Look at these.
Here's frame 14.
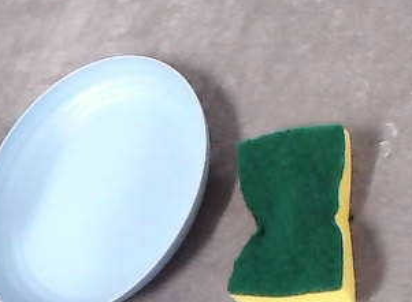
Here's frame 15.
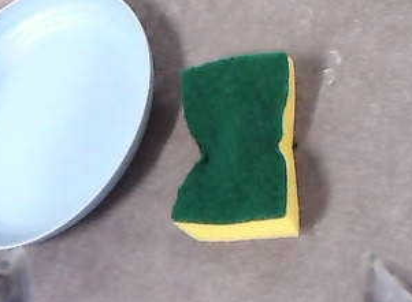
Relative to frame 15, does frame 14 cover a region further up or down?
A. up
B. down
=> A
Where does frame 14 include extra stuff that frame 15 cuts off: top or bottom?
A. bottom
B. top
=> B
